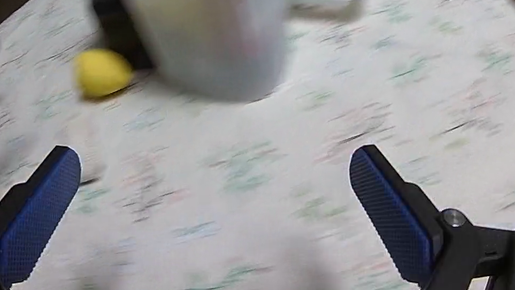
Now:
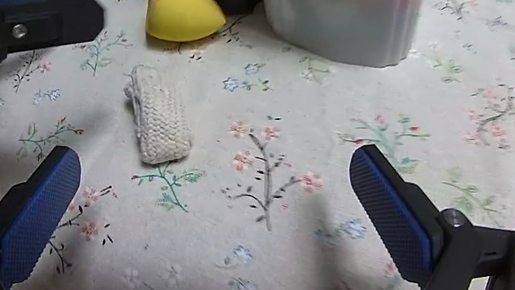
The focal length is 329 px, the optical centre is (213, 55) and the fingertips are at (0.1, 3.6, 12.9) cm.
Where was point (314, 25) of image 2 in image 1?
[189, 75]
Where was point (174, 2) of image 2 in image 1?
[91, 67]
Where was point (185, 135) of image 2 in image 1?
[94, 163]
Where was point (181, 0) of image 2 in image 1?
[96, 65]
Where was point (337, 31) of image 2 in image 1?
[206, 79]
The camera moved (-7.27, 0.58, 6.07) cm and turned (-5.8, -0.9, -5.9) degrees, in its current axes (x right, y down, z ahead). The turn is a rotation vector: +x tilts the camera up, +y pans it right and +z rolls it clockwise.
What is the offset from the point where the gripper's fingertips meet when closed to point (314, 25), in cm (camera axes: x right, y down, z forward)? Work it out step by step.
Same point in image 1: (189, 75)
Lens distortion: small
Without the rotation = (189, 75) rotated by (5.8, 0.9, 5.9) degrees = (194, 39)
Shift in x = 194 − 314 = -120 px
Pixels from centre = 194 − 213 = -19 px
Depth = (focal length × move right − pixels from centre × move ahead) / shift = (329 × (-7.27) − (-19) × 6.07) / (-120) = (-2391.83 − (-115.33)) / (-120) = -2276.5 / (-120) = 19.0 cm
Right of the camera ≈ 6.0 cm
Down from the camera ≈ -1.8 cm
Offset = (right, down, depth) − fingertips = (6.0, -1.8, 19.0) − (0.1, 3.6, 12.9) = (5.9, -5.4, 6.1) cm
Between the fingers? no
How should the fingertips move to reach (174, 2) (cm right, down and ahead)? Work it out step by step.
Same point in image 1: (91, 67)
Lens distortion: too large to triangulate
Depth ≈ 19.6 cm
Right of the camera = (x − centre x) × depth / focal length = (174 − 213) × 19.6 / 329 = -2.3 cm
Down from the camera = (y − centre y) × depth / focal length = (2 − 55) × 19.6 / 329 = -3.2 cm
Offset = (right, down, depth) − fingertips = (-2.3, -3.2, 19.6) − (0.1, 3.6, 12.9) = (-2.4, -6.8, 6.7) cm
Between the fingers? no
